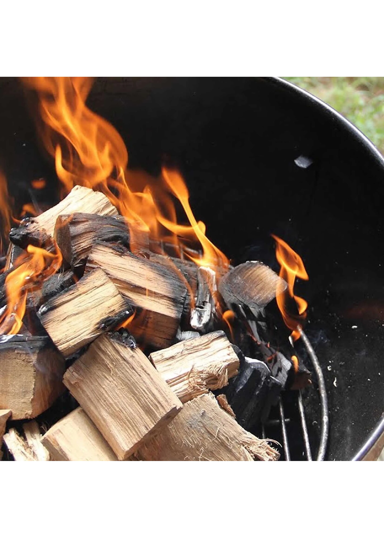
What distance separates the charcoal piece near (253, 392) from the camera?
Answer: Approximately 26.6 inches.
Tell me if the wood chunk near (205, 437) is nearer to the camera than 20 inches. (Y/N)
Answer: N.
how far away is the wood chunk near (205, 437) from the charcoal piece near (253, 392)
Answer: Approximately 2.7 inches.
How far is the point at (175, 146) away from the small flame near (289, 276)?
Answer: Approximately 6.2 inches.
